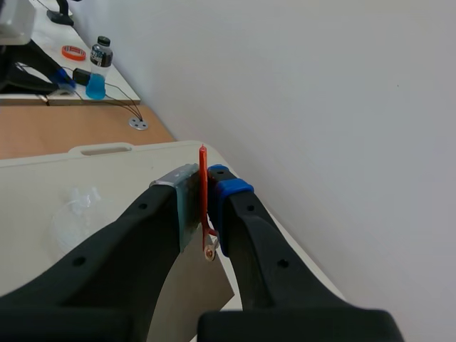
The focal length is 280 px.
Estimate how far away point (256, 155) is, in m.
0.818
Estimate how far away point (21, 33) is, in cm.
24.5
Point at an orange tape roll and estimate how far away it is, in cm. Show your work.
Position in the image: (73, 53)
Edge pixels: (61, 53), (85, 53)
Span in the image = 85 − 61 = 24 px
Physical span ≈ 9.6 cm
Distance = focal length × physical span ÷ span in the image = 280 × 9.6 ÷ 24 = 112.0 cm
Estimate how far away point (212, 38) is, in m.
0.850
